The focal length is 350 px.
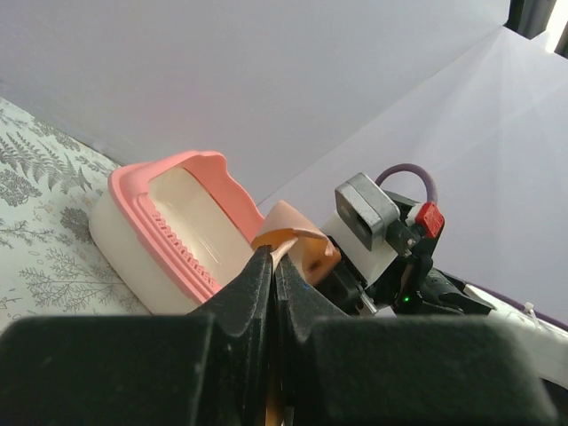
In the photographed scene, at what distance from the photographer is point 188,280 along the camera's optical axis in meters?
0.426

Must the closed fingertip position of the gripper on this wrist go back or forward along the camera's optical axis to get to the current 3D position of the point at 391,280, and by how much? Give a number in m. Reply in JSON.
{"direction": "forward", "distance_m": 0.178}

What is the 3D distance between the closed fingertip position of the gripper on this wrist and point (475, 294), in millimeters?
286

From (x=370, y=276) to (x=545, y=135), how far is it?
87.7 centimetres

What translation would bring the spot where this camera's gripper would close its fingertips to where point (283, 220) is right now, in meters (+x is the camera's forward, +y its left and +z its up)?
(0.009, -0.004, 0.016)

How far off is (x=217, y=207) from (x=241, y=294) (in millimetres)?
680

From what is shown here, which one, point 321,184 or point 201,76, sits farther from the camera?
point 321,184

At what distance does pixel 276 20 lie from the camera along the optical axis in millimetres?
645

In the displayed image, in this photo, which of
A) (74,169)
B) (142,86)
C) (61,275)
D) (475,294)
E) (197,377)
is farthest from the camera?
(142,86)

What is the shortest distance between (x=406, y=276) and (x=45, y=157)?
0.493 meters

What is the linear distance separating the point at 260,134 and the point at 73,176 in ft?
1.492

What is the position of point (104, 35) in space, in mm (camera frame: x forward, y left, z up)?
(522, 262, 274)

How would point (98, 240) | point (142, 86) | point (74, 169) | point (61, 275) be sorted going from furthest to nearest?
point (142, 86), point (74, 169), point (98, 240), point (61, 275)

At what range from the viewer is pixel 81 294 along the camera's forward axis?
38.0cm

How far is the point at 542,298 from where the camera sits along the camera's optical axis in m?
0.735

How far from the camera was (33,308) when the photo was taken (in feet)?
1.051

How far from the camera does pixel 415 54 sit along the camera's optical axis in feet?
2.993

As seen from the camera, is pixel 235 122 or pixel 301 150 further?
pixel 301 150

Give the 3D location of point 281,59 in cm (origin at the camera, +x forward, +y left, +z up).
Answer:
(71.6, -1.0, 32.5)

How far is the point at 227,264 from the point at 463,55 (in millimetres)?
902

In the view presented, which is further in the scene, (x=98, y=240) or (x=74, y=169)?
(x=74, y=169)

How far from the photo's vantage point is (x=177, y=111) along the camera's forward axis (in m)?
0.687

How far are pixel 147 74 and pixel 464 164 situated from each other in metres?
0.780

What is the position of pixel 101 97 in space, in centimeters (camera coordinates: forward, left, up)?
(59.1, 30.0, 20.4)

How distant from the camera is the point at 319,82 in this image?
2.690ft

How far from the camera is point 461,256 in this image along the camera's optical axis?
0.824 meters

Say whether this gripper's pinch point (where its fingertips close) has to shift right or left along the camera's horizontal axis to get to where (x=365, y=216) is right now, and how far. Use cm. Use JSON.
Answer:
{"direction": "right", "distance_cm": 6.0}
